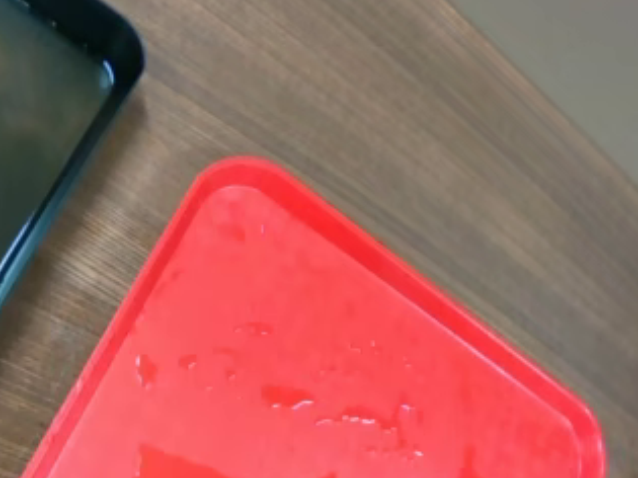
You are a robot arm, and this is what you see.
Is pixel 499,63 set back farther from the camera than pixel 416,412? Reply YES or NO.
YES
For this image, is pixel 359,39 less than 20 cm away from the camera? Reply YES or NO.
NO
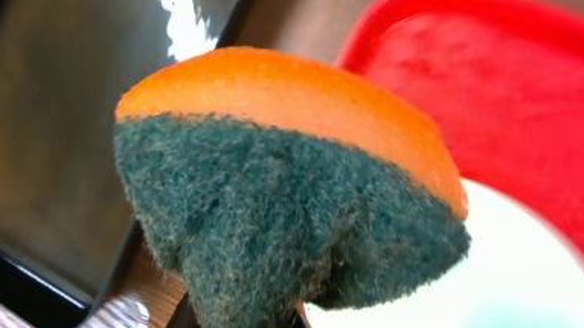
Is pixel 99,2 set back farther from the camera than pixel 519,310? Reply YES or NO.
YES
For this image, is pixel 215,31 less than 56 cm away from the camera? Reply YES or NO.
YES
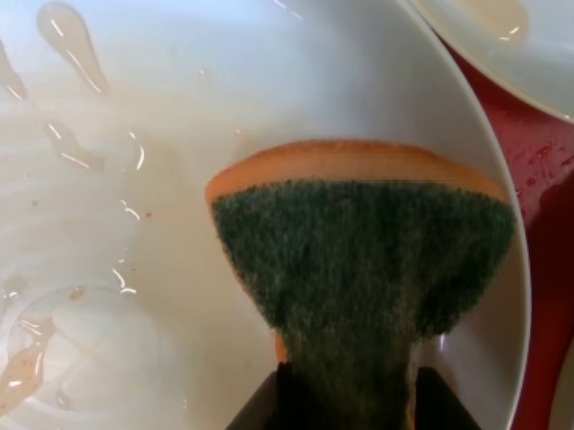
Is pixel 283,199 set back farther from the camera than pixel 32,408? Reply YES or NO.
NO
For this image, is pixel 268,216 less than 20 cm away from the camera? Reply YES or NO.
YES
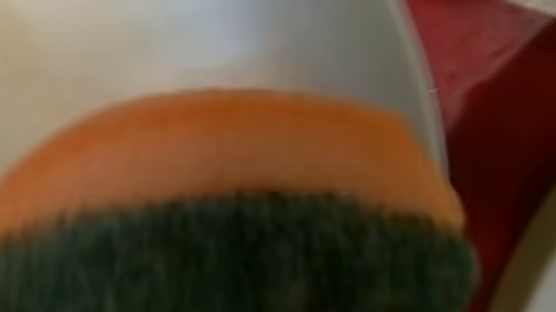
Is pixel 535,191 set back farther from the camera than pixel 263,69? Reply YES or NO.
YES
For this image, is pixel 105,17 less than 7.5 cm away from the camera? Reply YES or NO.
NO
